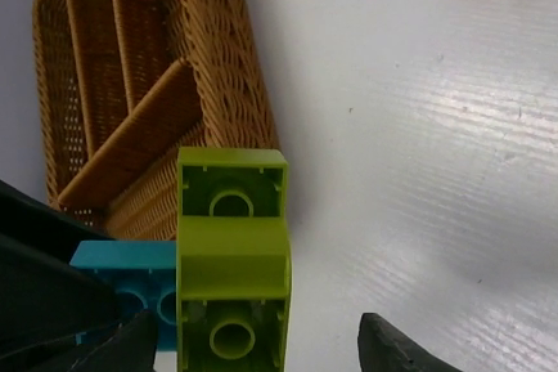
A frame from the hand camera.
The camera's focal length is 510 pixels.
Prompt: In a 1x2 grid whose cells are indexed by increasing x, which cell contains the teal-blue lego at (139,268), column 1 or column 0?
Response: column 0

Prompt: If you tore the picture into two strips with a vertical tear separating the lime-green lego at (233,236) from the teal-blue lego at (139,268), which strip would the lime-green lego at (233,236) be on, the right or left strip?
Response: right

